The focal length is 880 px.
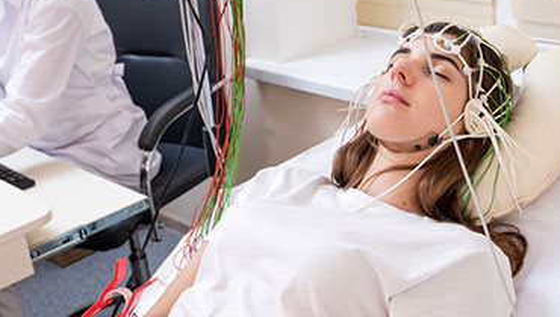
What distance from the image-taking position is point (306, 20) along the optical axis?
2528 millimetres

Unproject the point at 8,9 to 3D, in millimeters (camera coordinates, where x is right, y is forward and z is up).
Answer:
(-678, 2238, 371)

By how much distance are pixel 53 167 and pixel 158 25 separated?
0.60 m

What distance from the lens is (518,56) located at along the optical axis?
1.60 metres

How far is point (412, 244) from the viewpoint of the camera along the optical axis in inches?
48.0

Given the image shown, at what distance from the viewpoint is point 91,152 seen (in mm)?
2252

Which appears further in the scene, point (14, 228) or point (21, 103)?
point (21, 103)

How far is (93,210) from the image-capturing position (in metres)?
1.74

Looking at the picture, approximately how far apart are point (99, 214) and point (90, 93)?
605 mm

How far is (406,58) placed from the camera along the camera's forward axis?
55.2 inches

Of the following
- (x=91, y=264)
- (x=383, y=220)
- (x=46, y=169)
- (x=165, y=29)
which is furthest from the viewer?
(x=91, y=264)

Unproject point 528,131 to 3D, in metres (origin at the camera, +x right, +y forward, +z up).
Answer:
(0.40, 1.41, 0.04)

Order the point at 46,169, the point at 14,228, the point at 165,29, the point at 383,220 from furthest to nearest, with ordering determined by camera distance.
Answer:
the point at 165,29 → the point at 46,169 → the point at 14,228 → the point at 383,220

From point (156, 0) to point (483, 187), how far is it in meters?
1.28

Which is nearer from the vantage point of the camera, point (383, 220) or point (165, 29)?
point (383, 220)

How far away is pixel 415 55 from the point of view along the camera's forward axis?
141 centimetres

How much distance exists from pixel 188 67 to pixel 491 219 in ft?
3.77

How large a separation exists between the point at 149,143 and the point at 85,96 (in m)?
0.27

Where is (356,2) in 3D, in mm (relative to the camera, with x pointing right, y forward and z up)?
(231, 2643, 469)

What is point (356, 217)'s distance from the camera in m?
1.30

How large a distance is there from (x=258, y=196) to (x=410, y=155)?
0.27 metres

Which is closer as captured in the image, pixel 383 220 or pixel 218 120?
pixel 383 220

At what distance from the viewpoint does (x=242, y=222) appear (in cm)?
134
